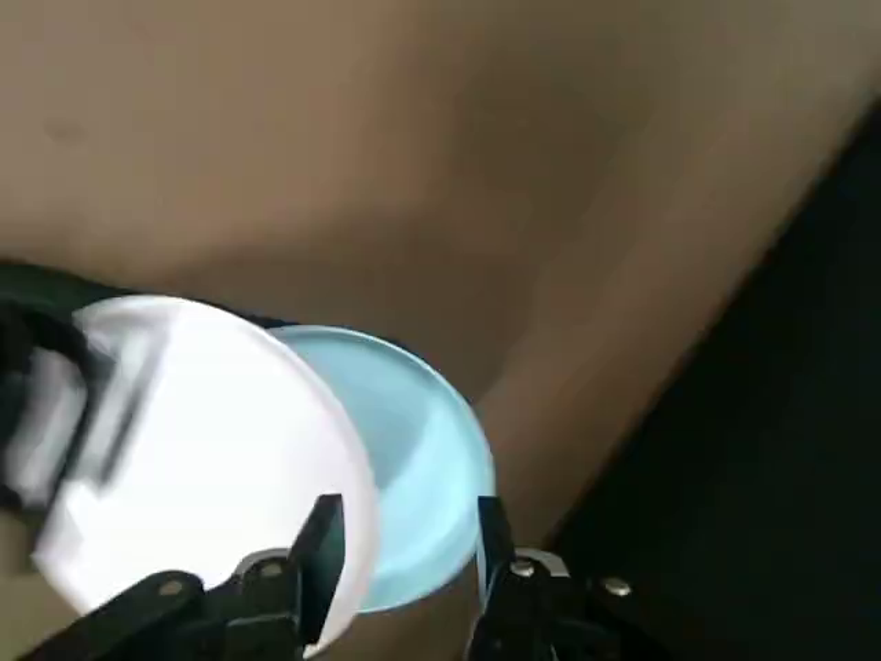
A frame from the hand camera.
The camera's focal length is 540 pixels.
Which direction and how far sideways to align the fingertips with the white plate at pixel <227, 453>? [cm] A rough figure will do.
8 cm to the left.
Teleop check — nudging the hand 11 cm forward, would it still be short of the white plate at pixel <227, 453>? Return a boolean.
False
